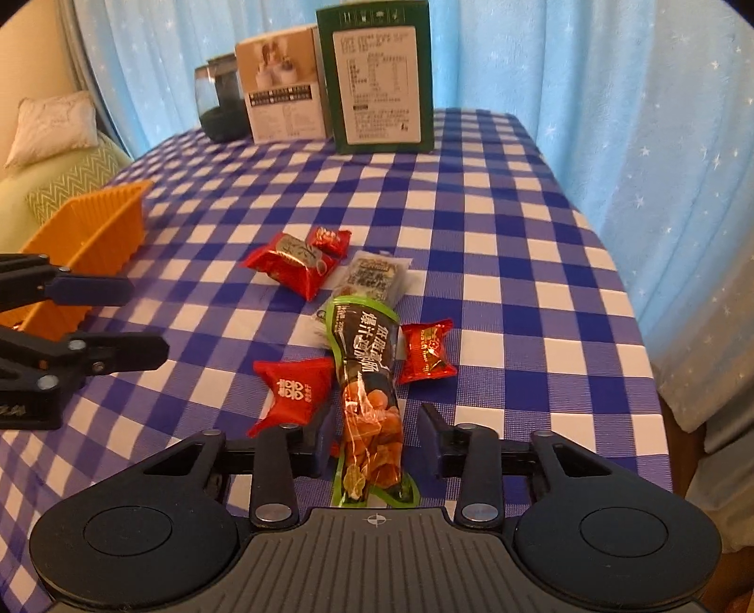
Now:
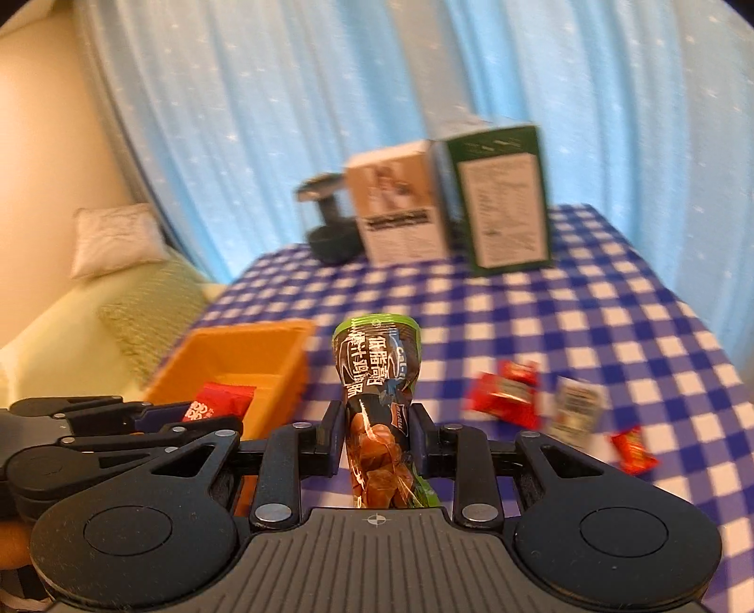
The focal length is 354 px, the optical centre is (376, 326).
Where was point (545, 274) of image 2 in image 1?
[418, 158]
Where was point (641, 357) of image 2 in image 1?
[496, 251]
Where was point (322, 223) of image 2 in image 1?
[218, 101]
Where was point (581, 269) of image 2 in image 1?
[465, 160]
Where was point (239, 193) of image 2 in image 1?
[169, 78]
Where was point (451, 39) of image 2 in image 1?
out of view
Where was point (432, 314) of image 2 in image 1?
[279, 183]
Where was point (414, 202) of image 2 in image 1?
[297, 77]
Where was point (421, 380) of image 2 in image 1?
[233, 242]
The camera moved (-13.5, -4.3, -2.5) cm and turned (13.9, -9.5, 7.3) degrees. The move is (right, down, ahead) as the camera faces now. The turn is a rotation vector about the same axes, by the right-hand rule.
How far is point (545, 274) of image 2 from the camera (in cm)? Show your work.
In image 1: (418, 158)
Lens distortion: too large to triangulate
Estimated depth ≈ 44.9 cm
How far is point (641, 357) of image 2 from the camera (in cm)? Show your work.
In image 1: (496, 251)
Lens distortion: too large to triangulate
Estimated depth ≈ 28.8 cm
